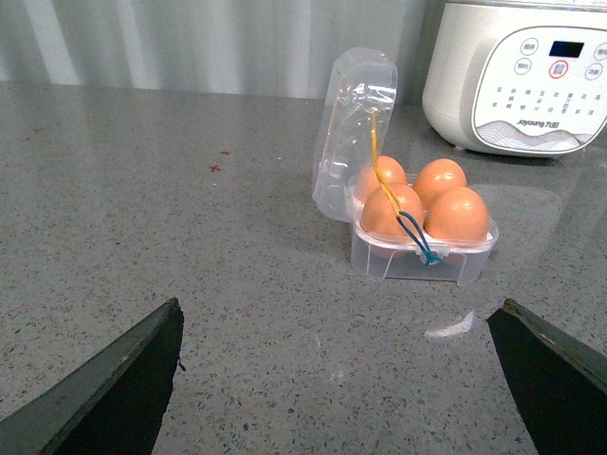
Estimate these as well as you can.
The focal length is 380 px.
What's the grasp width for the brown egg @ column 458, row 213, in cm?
Approximately 4 cm.

